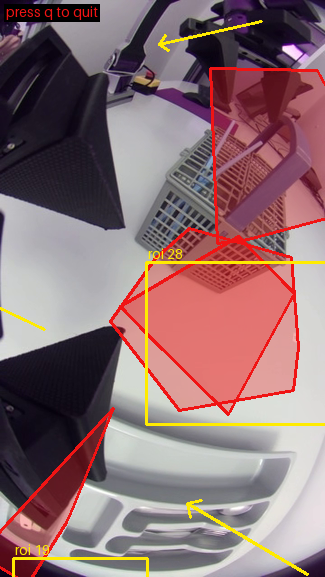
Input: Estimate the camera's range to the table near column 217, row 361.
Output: around 25.3cm
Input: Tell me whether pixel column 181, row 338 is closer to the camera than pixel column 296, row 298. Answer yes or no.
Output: yes
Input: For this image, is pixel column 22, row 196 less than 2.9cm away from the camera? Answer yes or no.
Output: no
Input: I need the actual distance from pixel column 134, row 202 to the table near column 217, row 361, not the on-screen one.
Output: around 25.4cm
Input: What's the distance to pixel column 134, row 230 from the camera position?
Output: around 27.1cm
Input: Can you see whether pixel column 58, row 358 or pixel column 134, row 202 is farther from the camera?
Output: pixel column 134, row 202
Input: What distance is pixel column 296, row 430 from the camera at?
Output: around 26.6cm
